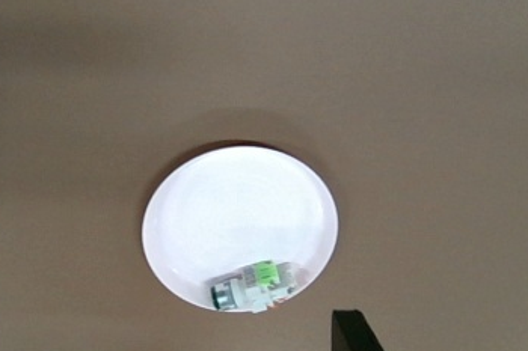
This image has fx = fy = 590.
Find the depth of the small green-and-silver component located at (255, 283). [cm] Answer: ~56.0 centimetres.
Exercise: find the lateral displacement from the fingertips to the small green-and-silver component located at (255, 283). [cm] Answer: 7.0 centimetres to the right.
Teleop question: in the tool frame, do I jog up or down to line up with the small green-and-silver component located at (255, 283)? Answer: Down.
